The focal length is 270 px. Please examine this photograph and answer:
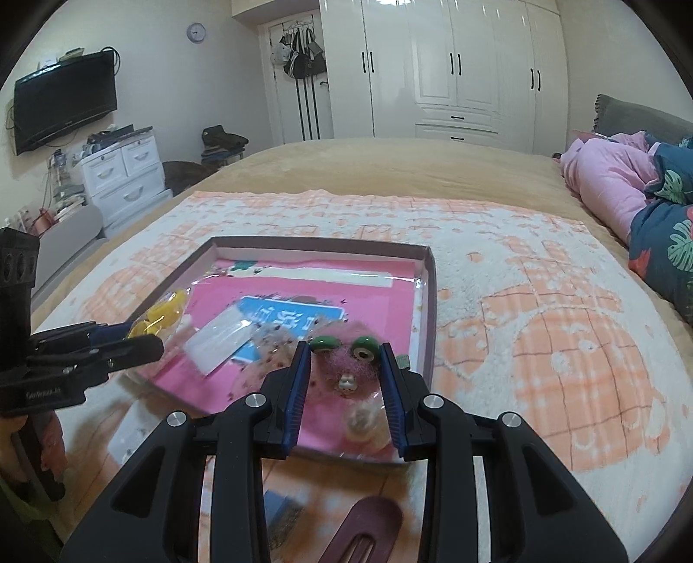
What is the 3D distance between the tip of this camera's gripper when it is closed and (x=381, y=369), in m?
0.025

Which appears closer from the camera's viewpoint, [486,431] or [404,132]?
[486,431]

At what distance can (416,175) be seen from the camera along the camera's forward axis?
65.8cm

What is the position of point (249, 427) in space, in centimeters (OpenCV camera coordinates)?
(-2.7, 4.1, 6.5)

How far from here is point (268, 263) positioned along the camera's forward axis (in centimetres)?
34.4

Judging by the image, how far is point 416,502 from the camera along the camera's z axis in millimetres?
119

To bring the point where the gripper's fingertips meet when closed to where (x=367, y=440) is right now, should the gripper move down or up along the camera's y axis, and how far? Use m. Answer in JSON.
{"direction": "down", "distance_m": 0.055}

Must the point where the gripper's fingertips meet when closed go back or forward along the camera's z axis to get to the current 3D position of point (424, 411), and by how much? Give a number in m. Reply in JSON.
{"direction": "back", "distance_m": 0.056}

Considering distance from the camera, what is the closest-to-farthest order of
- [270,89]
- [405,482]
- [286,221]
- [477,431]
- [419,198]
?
[477,431] → [405,482] → [286,221] → [419,198] → [270,89]

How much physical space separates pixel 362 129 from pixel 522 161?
1.705 metres

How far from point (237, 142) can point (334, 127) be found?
938 mm

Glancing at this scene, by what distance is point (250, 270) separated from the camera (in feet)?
1.099

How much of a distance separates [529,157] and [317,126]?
8.104 ft

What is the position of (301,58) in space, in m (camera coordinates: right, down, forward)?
(-0.480, -2.573, 2.172)

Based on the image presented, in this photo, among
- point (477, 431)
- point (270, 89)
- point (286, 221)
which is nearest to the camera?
point (477, 431)

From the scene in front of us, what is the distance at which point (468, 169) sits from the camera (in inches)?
28.48

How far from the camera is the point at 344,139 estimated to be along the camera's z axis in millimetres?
1405

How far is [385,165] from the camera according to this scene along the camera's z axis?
0.765 m

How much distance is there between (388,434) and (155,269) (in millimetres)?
425

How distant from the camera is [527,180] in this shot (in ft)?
2.209

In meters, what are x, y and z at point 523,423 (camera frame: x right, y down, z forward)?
(0.055, 0.043, 0.060)

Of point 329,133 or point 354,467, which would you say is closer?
point 354,467

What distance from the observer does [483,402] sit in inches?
6.55

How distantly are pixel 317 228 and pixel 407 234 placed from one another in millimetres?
140

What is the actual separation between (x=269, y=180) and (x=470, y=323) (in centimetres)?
67.2

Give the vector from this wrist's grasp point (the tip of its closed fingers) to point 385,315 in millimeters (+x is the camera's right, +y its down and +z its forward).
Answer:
(39, -7, 125)

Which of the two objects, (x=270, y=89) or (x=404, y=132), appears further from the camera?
(x=270, y=89)
